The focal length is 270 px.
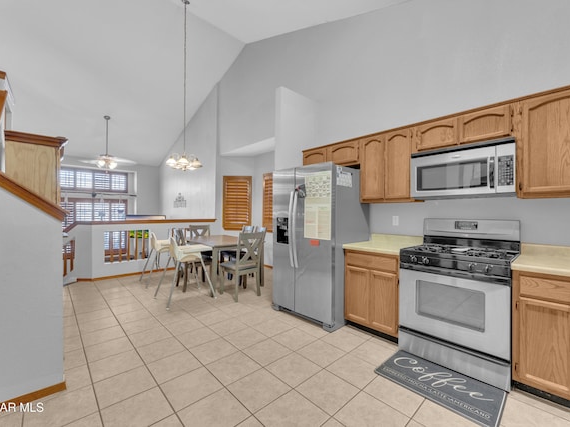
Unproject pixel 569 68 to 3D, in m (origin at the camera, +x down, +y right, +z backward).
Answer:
(-1.16, 2.27, -2.11)

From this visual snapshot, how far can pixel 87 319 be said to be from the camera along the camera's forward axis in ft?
10.3

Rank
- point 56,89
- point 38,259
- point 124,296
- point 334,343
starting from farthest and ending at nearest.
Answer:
point 56,89
point 124,296
point 334,343
point 38,259

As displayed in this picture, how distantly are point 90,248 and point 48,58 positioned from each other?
367 centimetres

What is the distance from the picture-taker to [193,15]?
476cm

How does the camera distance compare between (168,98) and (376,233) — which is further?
(168,98)

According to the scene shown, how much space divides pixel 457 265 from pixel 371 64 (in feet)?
8.77

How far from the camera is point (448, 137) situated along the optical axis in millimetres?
2409

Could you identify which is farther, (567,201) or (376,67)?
(376,67)

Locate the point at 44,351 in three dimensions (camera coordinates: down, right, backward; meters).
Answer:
(0.92, -1.59, -1.88)

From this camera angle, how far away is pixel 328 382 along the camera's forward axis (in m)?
1.99

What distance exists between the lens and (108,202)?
9.36 m

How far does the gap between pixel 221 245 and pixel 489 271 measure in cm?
310

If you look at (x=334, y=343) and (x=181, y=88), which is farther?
(x=181, y=88)

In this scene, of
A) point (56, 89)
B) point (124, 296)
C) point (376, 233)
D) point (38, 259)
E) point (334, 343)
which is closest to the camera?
point (38, 259)

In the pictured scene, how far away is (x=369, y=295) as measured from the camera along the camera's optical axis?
8.86ft

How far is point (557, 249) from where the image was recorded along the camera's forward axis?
212 cm

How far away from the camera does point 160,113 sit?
7117 millimetres

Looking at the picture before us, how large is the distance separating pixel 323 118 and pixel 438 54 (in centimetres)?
160

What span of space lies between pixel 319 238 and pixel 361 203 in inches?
27.5

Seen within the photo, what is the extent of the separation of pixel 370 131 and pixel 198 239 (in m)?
3.12

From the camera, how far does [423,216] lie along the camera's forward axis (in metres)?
2.90

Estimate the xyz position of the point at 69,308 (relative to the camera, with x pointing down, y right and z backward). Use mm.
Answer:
(1176, -2651, -3492)
